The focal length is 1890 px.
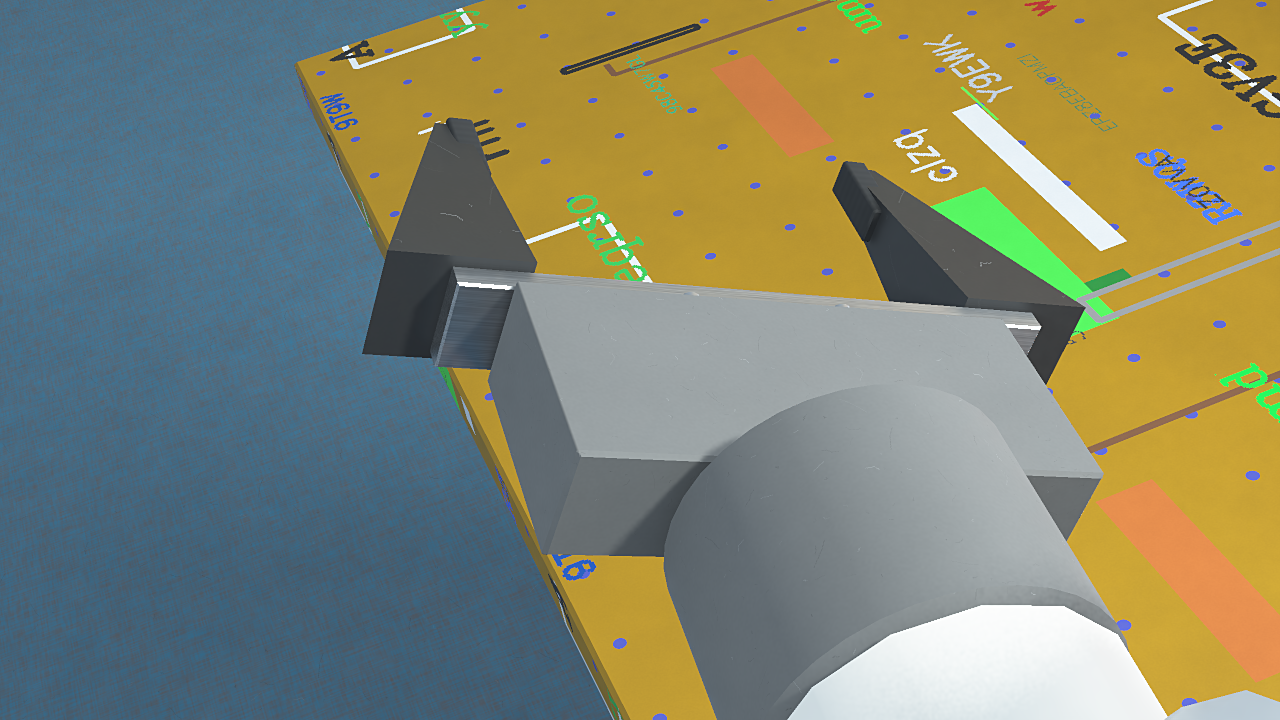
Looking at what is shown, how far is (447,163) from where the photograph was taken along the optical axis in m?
0.402

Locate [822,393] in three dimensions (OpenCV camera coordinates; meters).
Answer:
(0.035, 0.006, 0.361)

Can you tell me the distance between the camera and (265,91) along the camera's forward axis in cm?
283.4

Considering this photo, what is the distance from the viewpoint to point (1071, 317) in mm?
417

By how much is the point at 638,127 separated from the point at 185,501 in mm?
1265

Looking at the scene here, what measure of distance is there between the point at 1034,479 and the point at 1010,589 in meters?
0.070

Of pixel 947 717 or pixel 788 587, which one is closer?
pixel 947 717

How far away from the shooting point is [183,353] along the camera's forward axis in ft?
7.731

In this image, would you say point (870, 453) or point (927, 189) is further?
point (927, 189)

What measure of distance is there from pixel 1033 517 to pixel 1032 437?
0.057 meters

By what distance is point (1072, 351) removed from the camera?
0.822 meters

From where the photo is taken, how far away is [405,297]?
0.366 metres

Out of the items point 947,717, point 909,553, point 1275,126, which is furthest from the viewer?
point 1275,126

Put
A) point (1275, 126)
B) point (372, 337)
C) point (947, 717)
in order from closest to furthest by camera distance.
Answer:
point (947, 717) < point (372, 337) < point (1275, 126)

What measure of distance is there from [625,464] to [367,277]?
2121 millimetres

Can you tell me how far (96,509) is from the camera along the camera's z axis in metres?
2.152

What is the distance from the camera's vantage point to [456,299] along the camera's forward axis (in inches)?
14.25

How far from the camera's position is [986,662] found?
11.12 inches

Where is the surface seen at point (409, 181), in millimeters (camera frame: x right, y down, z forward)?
(-123, -96, 1013)

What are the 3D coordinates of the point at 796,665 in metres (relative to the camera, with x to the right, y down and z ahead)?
(0.024, 0.048, 0.296)

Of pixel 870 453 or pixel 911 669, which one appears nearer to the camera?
pixel 911 669

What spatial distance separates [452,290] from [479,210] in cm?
2.7

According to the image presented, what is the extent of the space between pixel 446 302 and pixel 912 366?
3.67 inches
